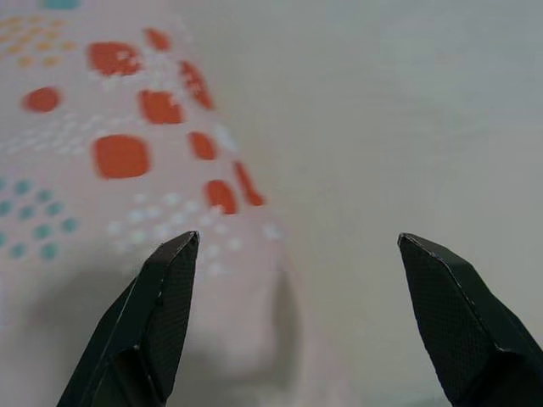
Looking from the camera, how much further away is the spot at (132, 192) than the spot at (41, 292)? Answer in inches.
~1.2 in
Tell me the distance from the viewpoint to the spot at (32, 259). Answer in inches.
~5.2 in
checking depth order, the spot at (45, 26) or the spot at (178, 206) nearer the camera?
The spot at (178, 206)
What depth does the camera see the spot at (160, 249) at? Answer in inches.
~3.7 in
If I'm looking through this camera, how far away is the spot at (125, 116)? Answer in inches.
~7.1 in
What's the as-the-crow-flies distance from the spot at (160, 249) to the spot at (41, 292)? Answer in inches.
~2.6 in
